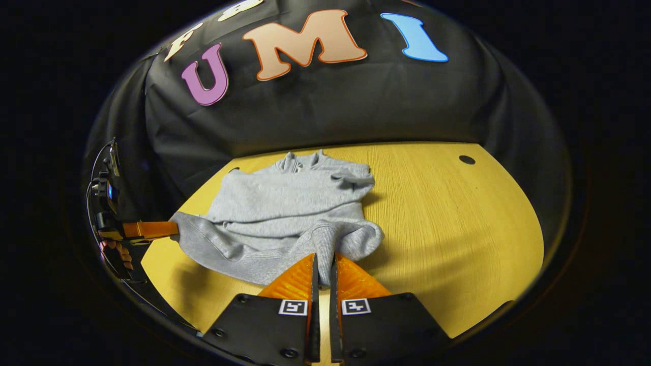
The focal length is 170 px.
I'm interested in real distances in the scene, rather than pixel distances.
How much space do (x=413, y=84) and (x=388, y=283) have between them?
585 mm

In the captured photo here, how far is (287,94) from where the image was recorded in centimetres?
46.0

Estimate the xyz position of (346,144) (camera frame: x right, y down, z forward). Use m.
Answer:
(0.071, -0.172, 0.558)

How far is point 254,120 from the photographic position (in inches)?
20.88

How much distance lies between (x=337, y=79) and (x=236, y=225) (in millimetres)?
544

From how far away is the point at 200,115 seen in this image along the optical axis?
0.499 metres

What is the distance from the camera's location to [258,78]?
0.410m

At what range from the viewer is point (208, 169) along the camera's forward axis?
2.220 ft

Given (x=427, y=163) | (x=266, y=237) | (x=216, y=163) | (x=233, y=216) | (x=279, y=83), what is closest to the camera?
(x=266, y=237)

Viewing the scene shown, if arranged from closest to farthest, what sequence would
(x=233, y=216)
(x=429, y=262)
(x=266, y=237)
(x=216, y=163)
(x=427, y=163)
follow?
(x=429, y=262), (x=266, y=237), (x=233, y=216), (x=427, y=163), (x=216, y=163)

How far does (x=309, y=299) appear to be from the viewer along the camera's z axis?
72mm

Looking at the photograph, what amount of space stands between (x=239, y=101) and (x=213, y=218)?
482 millimetres

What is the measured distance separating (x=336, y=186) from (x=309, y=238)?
178 mm

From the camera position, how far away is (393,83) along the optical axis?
38.0 centimetres

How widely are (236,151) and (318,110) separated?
429mm

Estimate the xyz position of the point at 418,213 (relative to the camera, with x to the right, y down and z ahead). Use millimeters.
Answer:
(167, 54, 258)

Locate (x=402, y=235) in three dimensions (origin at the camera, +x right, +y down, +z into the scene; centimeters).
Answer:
(12.2, 8.8, 23.1)

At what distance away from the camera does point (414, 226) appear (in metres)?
0.239

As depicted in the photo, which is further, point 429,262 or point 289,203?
point 289,203

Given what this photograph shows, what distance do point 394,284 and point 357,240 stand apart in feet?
0.363

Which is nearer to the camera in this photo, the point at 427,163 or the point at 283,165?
the point at 427,163

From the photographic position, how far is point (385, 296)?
65mm

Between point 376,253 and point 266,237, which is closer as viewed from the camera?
point 376,253
